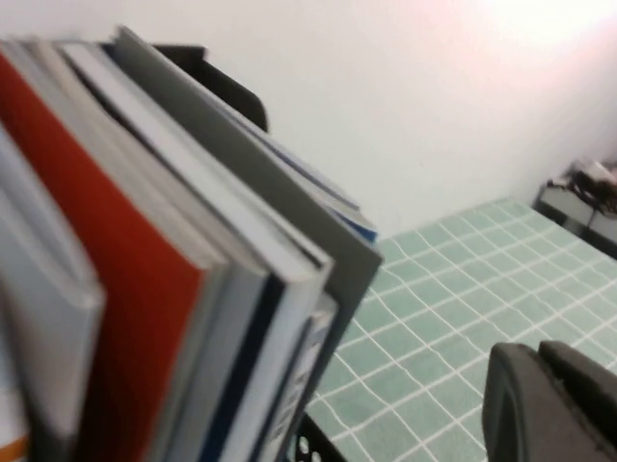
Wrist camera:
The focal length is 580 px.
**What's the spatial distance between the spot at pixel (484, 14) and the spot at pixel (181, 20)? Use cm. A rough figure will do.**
Best guess: 39 cm.

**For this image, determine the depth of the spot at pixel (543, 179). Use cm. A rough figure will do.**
The depth is 105 cm.

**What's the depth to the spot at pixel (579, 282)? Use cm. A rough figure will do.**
85 cm, roughly.

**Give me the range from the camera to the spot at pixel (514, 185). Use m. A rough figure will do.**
The depth is 0.99 m.

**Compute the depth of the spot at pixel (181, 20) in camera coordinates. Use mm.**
Looks like 408 mm.

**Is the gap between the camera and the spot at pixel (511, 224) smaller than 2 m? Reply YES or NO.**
YES

